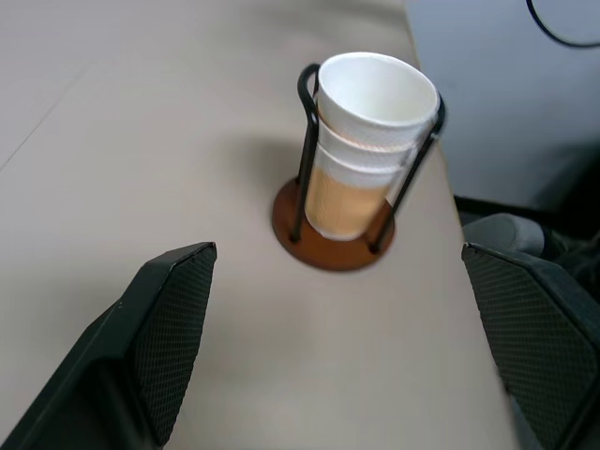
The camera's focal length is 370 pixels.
Is the holder at <325, 253> down or up from the cup as it appears in the image?

down

Quick check: is the cup narrow enough for fingers that open to 35 mm?

no

